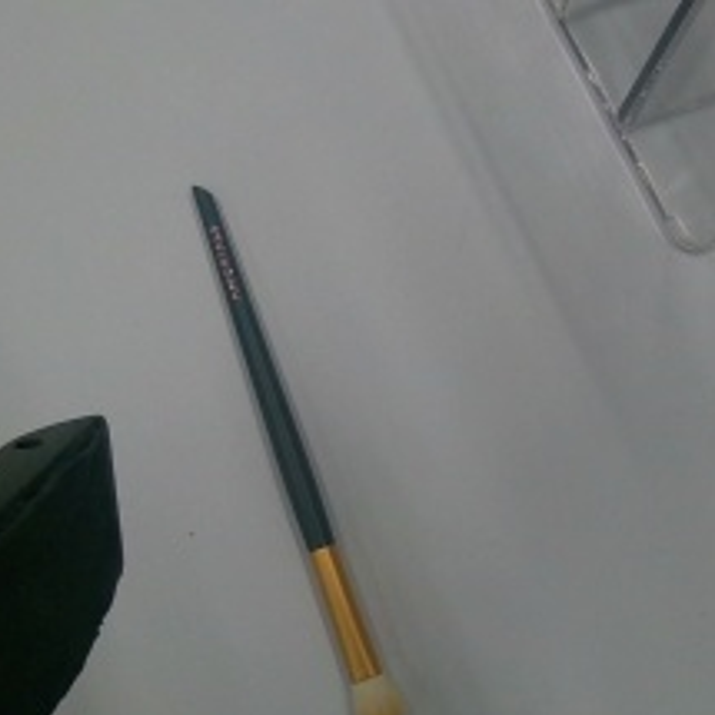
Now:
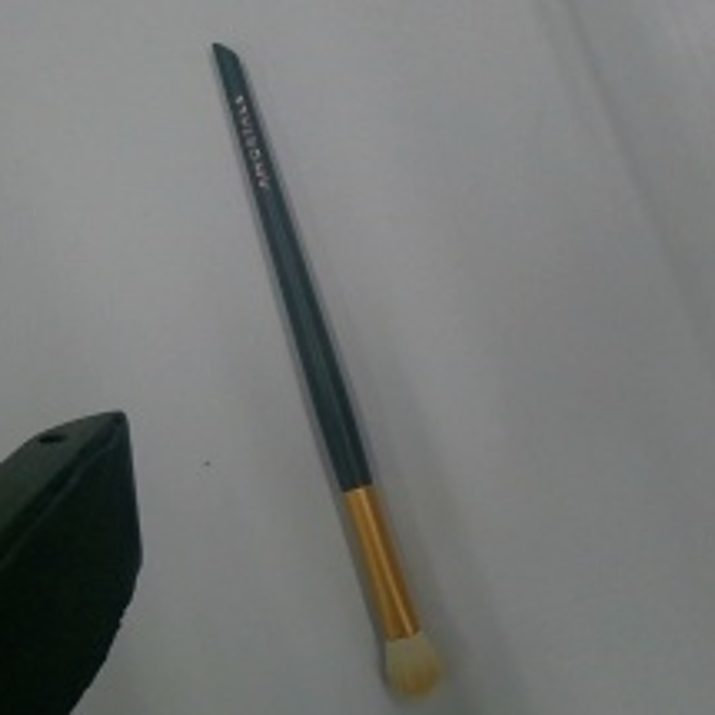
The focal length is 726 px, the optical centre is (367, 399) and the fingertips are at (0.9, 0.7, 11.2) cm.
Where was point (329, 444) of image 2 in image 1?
[295, 511]
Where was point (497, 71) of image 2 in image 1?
[427, 199]
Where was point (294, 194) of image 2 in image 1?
[263, 305]
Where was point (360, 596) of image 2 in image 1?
[328, 644]
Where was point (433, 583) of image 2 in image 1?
[394, 630]
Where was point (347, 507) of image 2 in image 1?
[314, 565]
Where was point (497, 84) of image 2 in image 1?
[428, 210]
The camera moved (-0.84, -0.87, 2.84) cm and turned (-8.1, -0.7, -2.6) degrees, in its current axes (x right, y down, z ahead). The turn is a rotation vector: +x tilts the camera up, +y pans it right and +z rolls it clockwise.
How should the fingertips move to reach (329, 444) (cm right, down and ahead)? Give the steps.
Match in image 1: (295, 511)
Lens distortion: small
With the camera's turn undone = (295, 511) rotated by (8.1, 0.7, 2.6) degrees = (302, 404)
Parallax in y = 404 - 444 = -40 px
Pixels from centre = 404 - 399 = 5 px
Depth = (focal length * move down - pixels from centre * move ahead) / parallax = (726 * (-0.87) - 5 * 2.84) / (-40) = (-631.62 - 14.2) / (-40) = -645.82 / (-40) = 16.1 cm
Right of the camera = (x - centre x) * depth / focal length = (329 - 367) * 16.1 / 726 = -0.8 cm
Down from the camera = (y - centre y) * depth / focal length = (444 - 399) * 16.1 / 726 = 1.0 cm
From the fingertips = (right, down, depth) - fingertips = (-0.8, 1.0, 16.1) - (0.9, 0.7, 11.2) = (-1.7, 0.3, 4.9) cm
Between the fingers? no
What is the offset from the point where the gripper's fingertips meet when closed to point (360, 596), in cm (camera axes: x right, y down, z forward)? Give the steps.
Match in image 1: (328, 644)
Lens distortion: small
With the camera's turn undone = (328, 644) rotated by (8.1, 0.7, 2.6) degrees = (330, 532)
Parallax in y = 532 - 596 = -64 px
Pixels from centre = 532 - 399 = 133 px
Depth = (focal length * move down - pixels from centre * move ahead) / parallax = (726 * (-0.87) - 133 * 2.84) / (-64) = (-631.62 - 377.72) / (-64) = -1009.34 / (-64) = 15.8 cm
Right of the camera = (x - centre x) * depth / focal length = (360 - 367) * 15.8 / 726 = -0.2 cm
Down from the camera = (y - centre y) * depth / focal length = (596 - 399) * 15.8 / 726 = 4.3 cm
From the fingertips = (right, down, depth) - fingertips = (-0.2, 4.3, 15.8) - (0.9, 0.7, 11.2) = (-1.1, 3.6, 4.6) cm
Between the fingers? no
